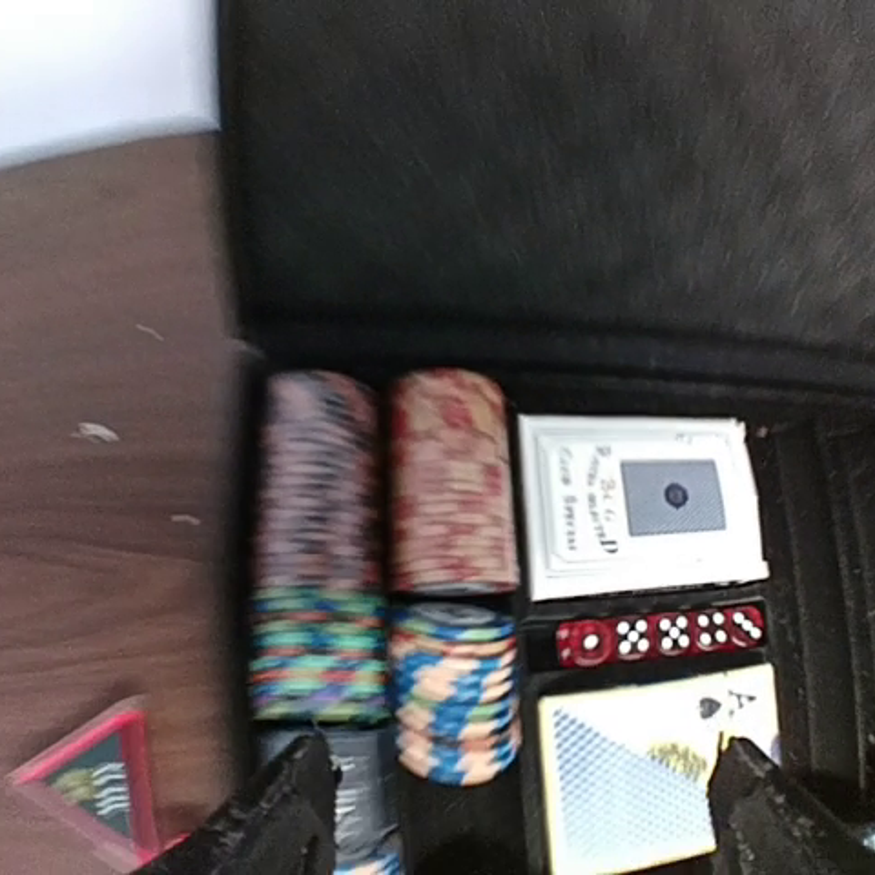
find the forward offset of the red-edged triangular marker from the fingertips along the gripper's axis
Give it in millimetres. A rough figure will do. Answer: 39 mm
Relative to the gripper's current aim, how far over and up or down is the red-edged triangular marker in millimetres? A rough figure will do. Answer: left 159 mm; down 91 mm
